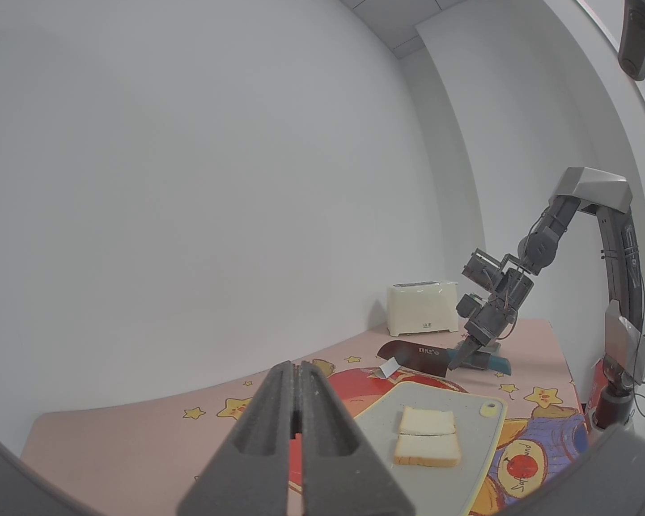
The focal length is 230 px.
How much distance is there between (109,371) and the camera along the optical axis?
27.5cm

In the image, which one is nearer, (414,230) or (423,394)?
(423,394)

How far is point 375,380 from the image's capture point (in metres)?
0.447

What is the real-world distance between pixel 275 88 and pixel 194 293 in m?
0.643

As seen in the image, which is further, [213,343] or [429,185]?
[429,185]

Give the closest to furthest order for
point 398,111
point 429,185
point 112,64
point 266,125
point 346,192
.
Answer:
point 112,64 → point 266,125 → point 346,192 → point 398,111 → point 429,185

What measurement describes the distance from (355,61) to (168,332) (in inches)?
58.99

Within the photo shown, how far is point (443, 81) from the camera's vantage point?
137.9cm

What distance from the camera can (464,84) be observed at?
1287 mm

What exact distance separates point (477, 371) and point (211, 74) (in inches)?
36.58

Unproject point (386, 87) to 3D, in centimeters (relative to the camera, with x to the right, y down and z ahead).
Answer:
(45.3, -110.7, 130.7)

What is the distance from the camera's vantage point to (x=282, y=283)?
0.568 m

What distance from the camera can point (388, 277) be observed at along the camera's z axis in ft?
3.141

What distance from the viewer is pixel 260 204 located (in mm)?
538

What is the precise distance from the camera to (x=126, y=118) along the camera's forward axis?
31.4 cm

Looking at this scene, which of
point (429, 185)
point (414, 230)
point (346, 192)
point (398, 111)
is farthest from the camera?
point (429, 185)

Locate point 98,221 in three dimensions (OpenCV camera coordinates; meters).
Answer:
(-0.379, -0.060, 0.286)

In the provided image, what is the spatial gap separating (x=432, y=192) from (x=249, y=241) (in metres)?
1.479

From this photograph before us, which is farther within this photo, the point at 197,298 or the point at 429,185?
the point at 429,185

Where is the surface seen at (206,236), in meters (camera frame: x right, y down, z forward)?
(-0.235, -0.042, 0.436)

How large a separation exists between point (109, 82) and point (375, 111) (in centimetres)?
116.7

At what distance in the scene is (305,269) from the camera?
24.70 inches

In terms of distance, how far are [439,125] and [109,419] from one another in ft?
7.337
